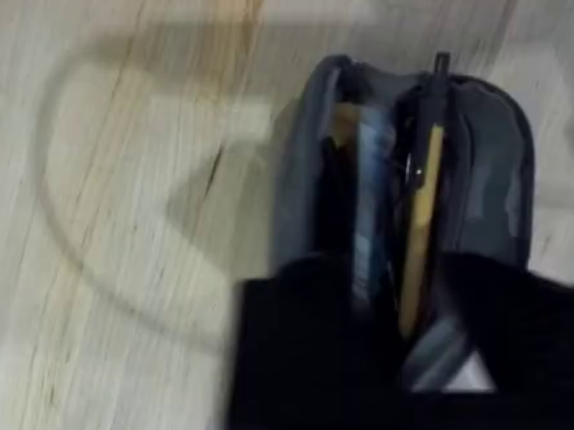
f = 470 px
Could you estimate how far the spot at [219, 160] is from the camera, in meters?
Approx. 0.28 m.
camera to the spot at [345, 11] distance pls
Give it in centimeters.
Approx. 27 cm.
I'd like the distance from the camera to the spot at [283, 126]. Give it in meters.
Approx. 0.28 m.
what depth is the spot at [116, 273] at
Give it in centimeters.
Approx. 28 cm.
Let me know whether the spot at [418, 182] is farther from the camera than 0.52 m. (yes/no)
No.
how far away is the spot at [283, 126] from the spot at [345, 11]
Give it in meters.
Approx. 0.07 m.
